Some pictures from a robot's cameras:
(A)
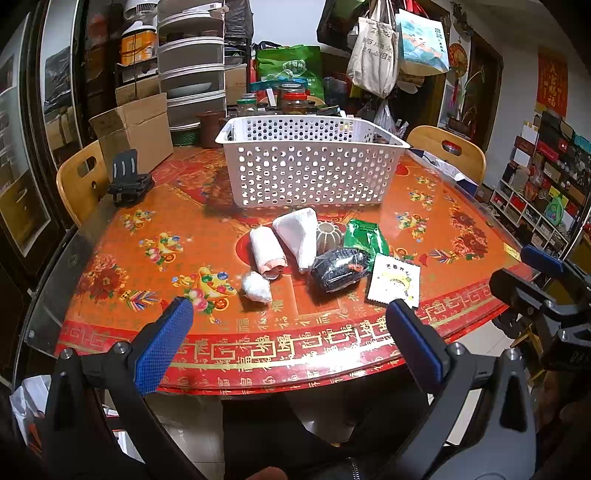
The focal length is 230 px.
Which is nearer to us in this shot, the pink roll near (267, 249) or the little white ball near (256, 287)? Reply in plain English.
The little white ball.
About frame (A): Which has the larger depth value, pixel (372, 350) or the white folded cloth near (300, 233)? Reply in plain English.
The white folded cloth near (300, 233) is deeper.
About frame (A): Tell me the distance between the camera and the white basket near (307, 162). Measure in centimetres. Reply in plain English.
31.2 centimetres or so.
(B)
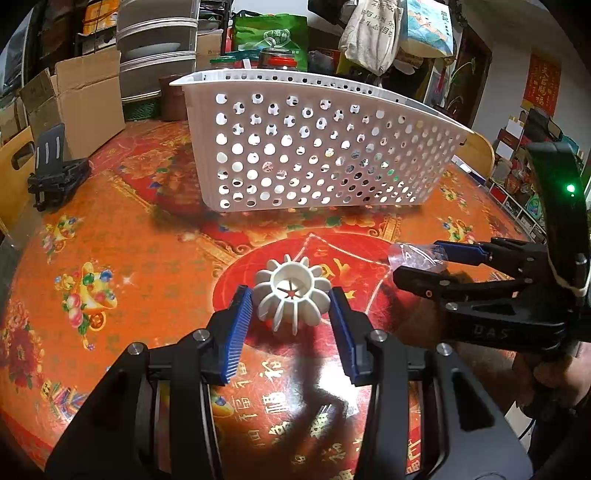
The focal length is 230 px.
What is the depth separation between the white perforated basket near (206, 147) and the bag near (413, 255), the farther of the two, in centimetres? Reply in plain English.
That's about 2.5 centimetres.
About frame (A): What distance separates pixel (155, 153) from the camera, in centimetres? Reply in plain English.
About 52.2 centimetres from the camera.
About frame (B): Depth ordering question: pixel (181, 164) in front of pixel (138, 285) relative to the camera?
Nope
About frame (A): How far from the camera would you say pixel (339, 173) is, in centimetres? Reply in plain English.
It's 32.9 centimetres away.
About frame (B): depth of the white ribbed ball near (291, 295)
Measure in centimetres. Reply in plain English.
Approximately 10.7 centimetres.
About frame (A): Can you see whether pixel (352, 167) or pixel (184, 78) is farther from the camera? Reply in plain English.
The farther one is pixel (184, 78).
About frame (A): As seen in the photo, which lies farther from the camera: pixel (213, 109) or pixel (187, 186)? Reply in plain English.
pixel (213, 109)
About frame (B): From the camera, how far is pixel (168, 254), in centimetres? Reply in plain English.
It's 17.0 centimetres away.
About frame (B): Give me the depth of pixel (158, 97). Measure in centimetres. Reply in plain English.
42.8 centimetres, roughly.
